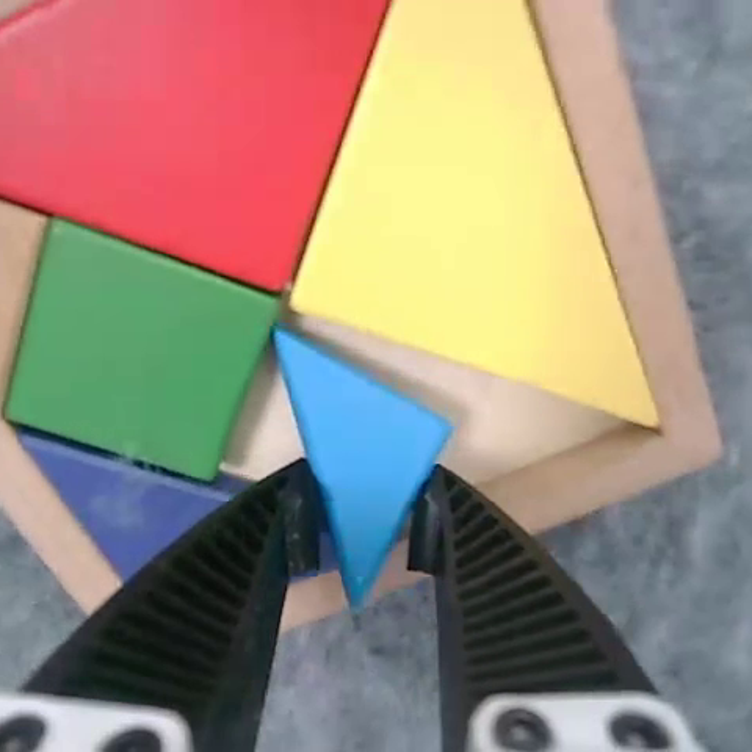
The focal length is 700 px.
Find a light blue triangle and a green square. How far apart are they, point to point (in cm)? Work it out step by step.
Light blue triangle: pixel (359, 425), depth ≈ 11.9 cm
Green square: pixel (140, 353), depth ≈ 11.7 cm
Offset in the image plane ≈ 3.8 cm
Depth offset = 11.9 - 11.7 = 0.2 cm
Total distance = √(offset in the image plane² + depth offset²) = √(3.8² + 0.2²) = 3.8 cm
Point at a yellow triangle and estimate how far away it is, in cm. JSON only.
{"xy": [477, 220], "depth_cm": 11.4}
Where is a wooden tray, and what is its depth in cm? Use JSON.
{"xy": [636, 235], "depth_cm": 11.8}
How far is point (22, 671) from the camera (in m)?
0.152
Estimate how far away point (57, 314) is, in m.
0.113
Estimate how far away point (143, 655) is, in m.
0.084
